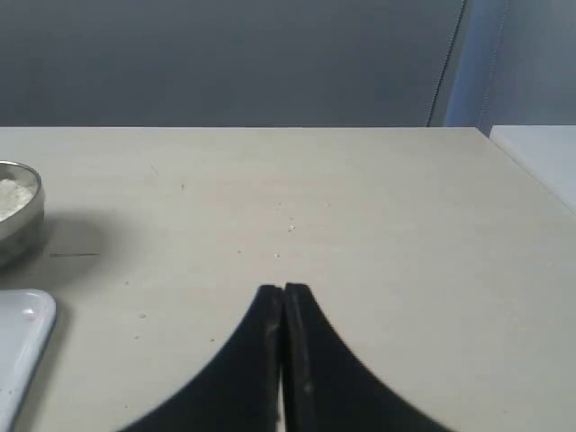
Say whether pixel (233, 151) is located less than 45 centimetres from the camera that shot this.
No.

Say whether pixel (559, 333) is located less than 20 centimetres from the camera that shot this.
No.

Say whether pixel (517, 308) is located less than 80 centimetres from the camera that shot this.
Yes.

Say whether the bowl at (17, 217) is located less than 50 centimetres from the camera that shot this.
Yes.

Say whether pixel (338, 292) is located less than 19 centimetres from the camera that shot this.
No.

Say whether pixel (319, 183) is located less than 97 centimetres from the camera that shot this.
Yes.

